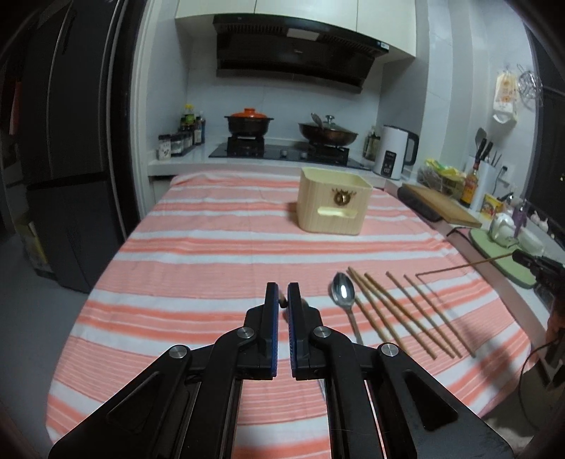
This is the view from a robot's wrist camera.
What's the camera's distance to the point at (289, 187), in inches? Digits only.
30.1
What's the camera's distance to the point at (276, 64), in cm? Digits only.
95.9
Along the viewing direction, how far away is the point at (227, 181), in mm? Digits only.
744
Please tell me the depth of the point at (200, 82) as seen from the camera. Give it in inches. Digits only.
41.0
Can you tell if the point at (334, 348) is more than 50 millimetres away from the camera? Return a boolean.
true
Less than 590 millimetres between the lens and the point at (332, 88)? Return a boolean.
false
